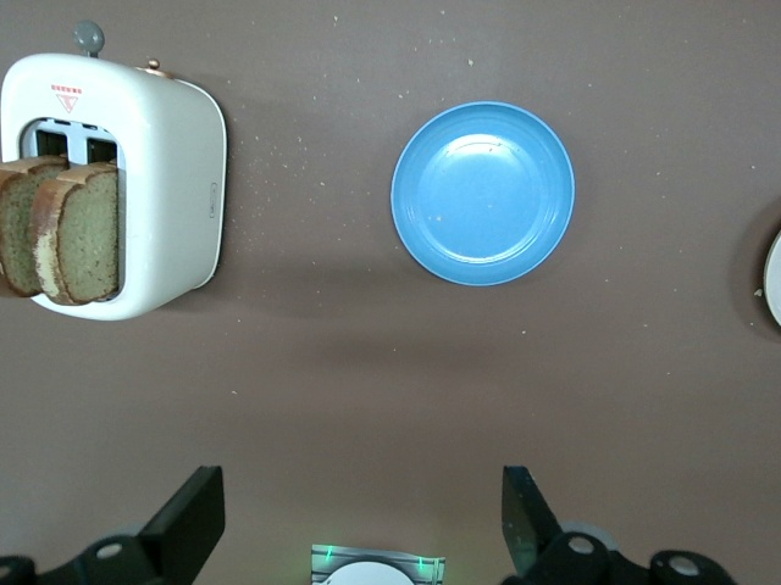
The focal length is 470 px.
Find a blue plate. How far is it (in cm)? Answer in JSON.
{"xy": [483, 179], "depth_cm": 52.5}
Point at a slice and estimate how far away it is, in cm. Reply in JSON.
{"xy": [75, 224], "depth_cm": 34.6}
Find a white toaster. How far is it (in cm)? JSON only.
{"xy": [93, 109], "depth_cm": 37.1}
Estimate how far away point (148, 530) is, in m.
0.116
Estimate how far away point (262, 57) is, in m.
0.503
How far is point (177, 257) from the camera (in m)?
0.453
